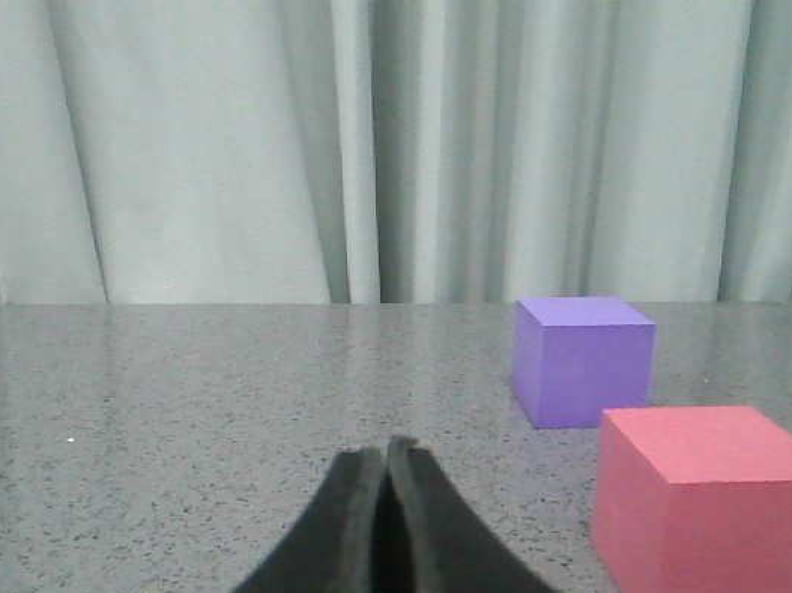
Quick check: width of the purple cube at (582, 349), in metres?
0.080 metres

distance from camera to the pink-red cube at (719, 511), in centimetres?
23.4 centimetres

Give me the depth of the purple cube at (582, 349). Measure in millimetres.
393 millimetres

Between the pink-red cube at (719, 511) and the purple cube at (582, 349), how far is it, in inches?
6.5 inches

